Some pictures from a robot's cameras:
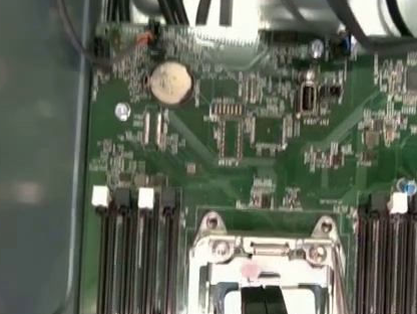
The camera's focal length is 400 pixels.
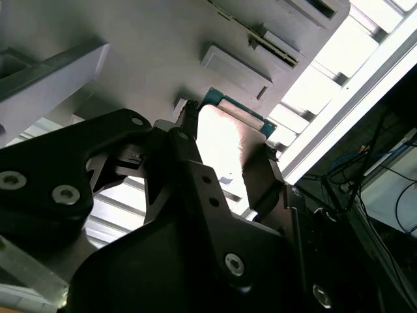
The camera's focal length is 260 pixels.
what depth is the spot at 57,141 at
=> 7.9 centimetres.
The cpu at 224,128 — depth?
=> 14.2 centimetres.
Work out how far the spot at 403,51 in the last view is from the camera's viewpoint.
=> 20.2 centimetres.
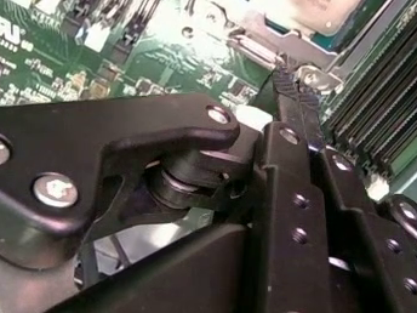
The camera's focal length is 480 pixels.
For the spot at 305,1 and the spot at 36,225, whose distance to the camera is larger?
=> The spot at 305,1.
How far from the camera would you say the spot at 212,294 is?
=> 7.2 centimetres.
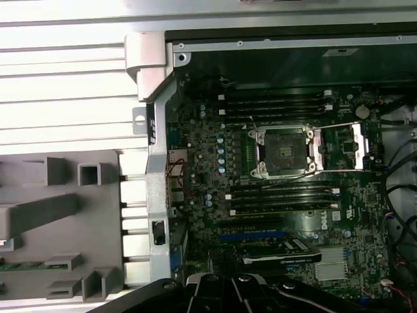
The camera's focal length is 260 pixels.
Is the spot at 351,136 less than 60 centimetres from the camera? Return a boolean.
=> True
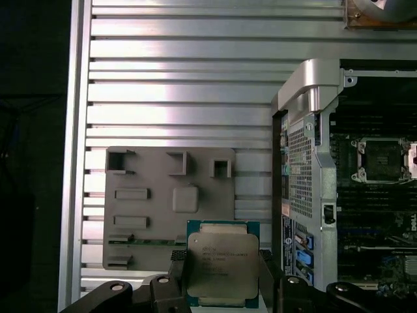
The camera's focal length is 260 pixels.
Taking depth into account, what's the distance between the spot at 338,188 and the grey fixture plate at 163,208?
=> 28.8 centimetres.
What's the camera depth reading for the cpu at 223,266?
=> 15.2 centimetres.
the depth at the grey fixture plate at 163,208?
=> 43.3 centimetres.
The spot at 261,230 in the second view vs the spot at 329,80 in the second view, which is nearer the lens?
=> The spot at 261,230 in the second view.
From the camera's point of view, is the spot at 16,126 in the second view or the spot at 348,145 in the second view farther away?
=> The spot at 348,145 in the second view.
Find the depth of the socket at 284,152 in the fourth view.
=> 36.3 centimetres.
